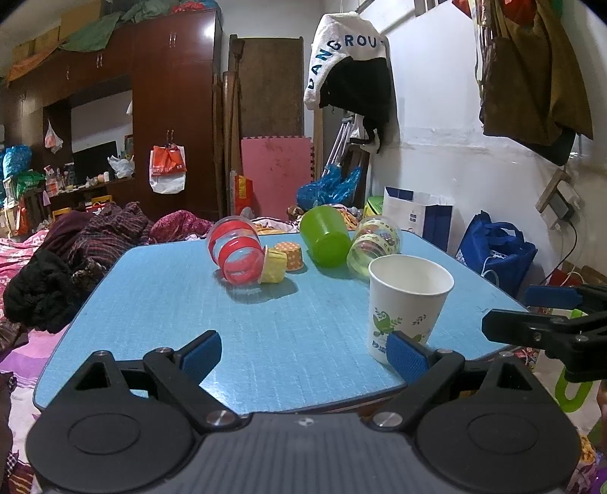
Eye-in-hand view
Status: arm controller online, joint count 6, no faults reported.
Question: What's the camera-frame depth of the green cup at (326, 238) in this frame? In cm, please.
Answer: approximately 38.5 centimetres

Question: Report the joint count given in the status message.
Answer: 6

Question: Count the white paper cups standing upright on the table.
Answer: one

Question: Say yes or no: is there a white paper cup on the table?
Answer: yes

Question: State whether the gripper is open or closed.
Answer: open

